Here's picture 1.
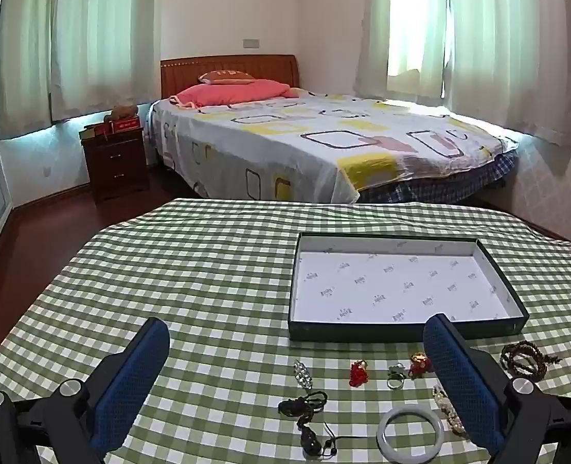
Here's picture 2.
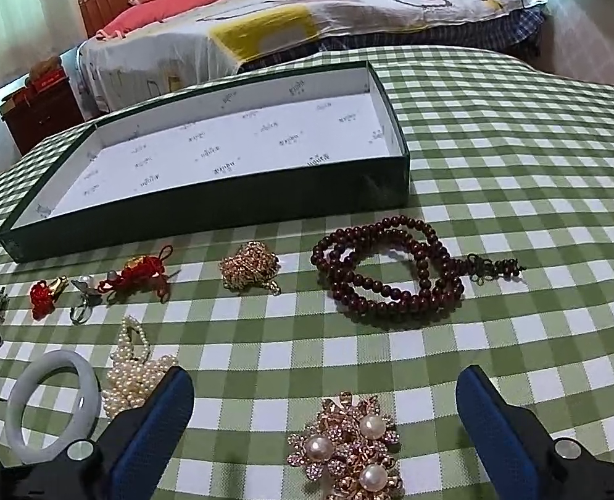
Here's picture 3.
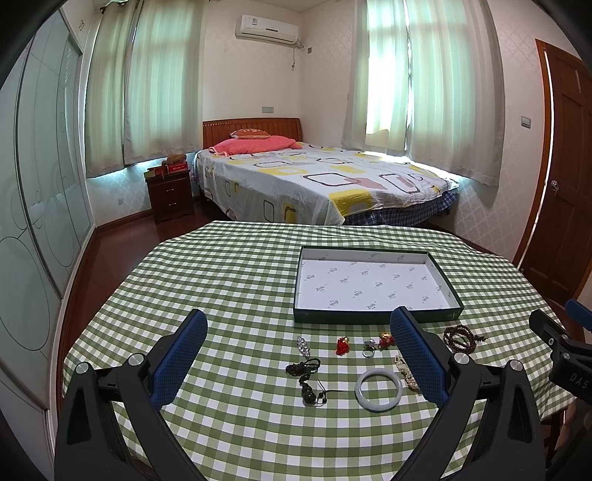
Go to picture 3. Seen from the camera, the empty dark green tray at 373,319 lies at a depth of 1.2 ft.
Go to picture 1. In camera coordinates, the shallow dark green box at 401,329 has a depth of 1.1 ft.
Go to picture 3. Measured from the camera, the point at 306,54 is 7.4 ft away.
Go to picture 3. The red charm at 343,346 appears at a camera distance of 1.1 ft.
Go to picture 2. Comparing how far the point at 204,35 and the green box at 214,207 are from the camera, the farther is the point at 204,35.
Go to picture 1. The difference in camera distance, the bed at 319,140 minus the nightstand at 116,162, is -3.2 ft.
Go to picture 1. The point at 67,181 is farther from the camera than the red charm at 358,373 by 5.8 ft.
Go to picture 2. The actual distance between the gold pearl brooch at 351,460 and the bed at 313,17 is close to 2.5 ft.
